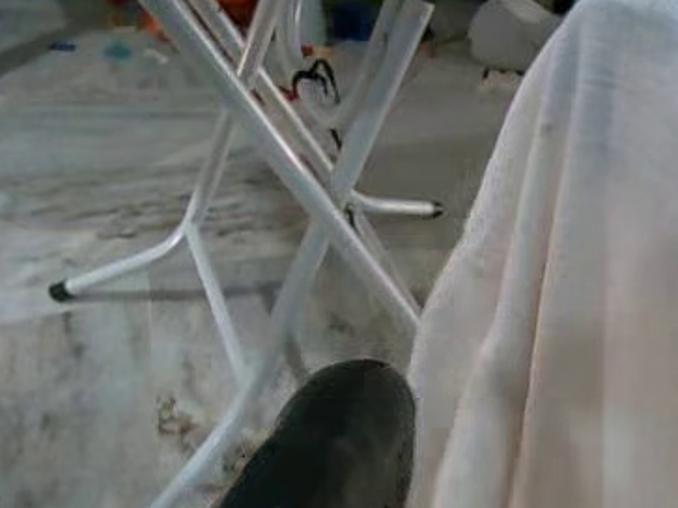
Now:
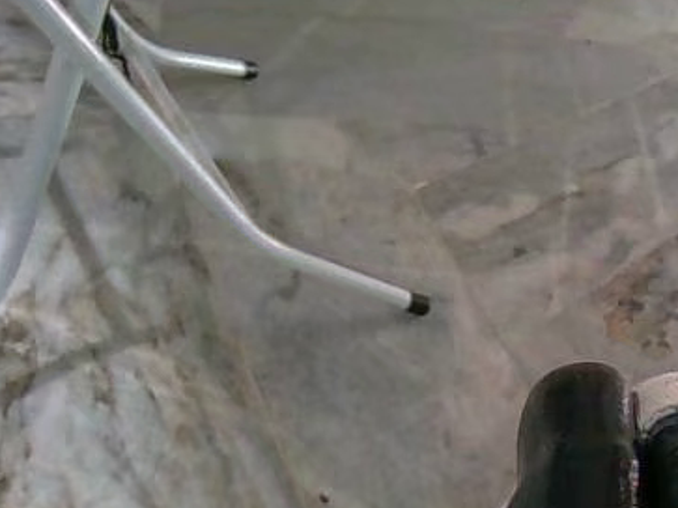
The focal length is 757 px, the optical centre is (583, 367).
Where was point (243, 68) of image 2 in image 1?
[431, 208]
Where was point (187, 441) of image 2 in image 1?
out of view
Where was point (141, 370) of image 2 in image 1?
hidden
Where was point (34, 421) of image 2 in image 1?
out of view
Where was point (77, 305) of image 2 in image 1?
hidden
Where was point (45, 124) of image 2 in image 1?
[294, 281]
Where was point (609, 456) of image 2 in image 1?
on the gripper
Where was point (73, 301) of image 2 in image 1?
hidden
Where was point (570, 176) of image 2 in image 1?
out of view
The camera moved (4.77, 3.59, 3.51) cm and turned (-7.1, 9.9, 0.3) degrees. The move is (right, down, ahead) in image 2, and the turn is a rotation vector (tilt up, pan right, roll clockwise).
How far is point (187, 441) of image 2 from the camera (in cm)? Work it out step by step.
Match in image 1: out of view, so can't triangulate
Depth ≈ 81.0 cm
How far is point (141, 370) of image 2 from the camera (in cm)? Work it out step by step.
Match in image 1: hidden, so can't triangulate
Depth ≈ 84.3 cm
